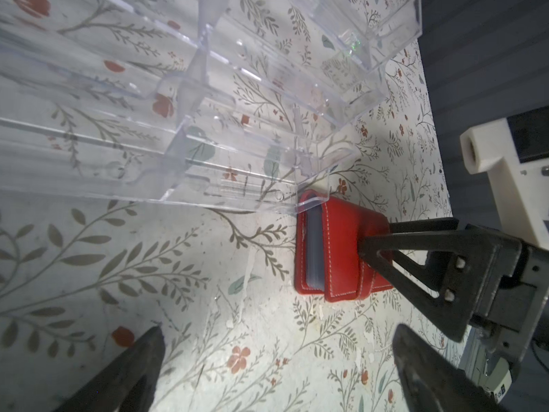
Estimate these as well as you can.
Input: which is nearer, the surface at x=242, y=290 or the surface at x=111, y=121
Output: The surface at x=111, y=121.
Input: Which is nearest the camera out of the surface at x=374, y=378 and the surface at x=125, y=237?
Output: The surface at x=125, y=237.
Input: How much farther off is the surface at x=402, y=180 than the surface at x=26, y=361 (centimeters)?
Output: Approximately 25.2cm.
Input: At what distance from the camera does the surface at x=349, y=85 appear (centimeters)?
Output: Approximately 26.6cm.
